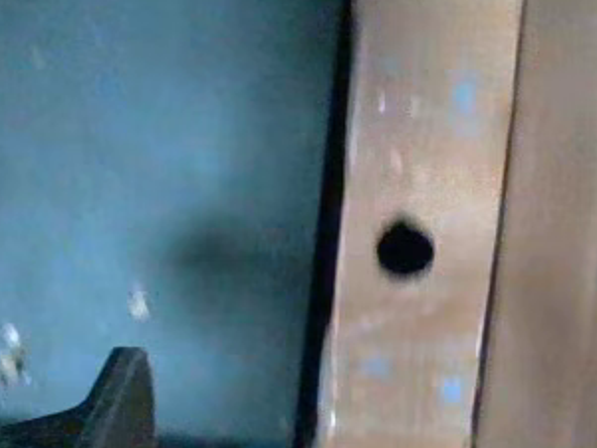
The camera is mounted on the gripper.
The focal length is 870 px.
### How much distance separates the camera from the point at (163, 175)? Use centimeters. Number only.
29.4

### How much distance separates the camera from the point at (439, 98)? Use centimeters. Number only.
26.7

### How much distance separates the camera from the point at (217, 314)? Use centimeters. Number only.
29.6

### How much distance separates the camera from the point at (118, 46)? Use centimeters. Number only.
29.3

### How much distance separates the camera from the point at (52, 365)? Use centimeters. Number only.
29.5

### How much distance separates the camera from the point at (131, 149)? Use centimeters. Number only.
29.4

